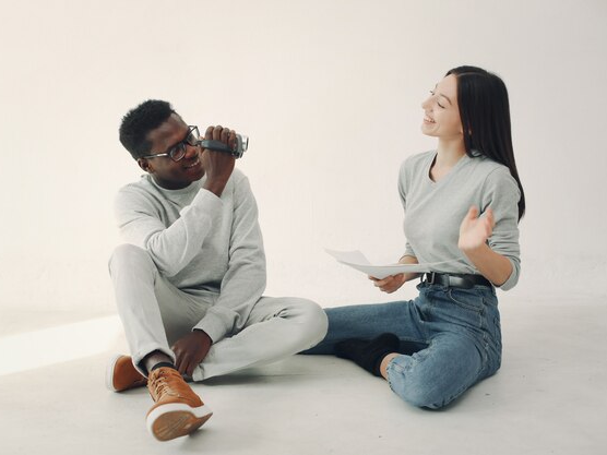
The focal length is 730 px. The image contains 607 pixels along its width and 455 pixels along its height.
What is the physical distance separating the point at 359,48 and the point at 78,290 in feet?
6.72

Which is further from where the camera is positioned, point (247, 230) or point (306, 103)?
point (306, 103)

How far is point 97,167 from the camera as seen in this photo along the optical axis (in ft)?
13.1

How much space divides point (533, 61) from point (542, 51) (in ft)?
0.22

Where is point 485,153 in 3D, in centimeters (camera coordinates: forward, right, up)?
(210, 52, 21)

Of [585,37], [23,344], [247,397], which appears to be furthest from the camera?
[585,37]

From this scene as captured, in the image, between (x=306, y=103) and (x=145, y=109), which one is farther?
(x=306, y=103)

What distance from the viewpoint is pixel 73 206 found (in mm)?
4032

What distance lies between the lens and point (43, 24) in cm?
398

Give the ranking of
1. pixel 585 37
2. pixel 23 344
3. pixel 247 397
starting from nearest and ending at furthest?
1. pixel 247 397
2. pixel 23 344
3. pixel 585 37

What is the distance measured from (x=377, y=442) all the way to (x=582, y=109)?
287 cm

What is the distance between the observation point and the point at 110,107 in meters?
3.98

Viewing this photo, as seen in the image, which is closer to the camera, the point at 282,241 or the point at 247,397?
the point at 247,397

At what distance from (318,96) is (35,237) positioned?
1.76 meters

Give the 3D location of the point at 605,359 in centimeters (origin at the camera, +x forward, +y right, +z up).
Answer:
(245, 101, -44)

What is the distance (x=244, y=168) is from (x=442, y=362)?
2332 mm

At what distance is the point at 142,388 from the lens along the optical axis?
213 centimetres

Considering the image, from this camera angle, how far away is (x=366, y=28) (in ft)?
13.0

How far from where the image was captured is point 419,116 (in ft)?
13.1

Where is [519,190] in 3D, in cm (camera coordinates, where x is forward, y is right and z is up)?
(208, 61, 11)

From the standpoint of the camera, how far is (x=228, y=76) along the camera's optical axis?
399cm

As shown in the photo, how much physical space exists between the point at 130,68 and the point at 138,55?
0.27 feet

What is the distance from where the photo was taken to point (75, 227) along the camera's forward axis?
13.3 ft
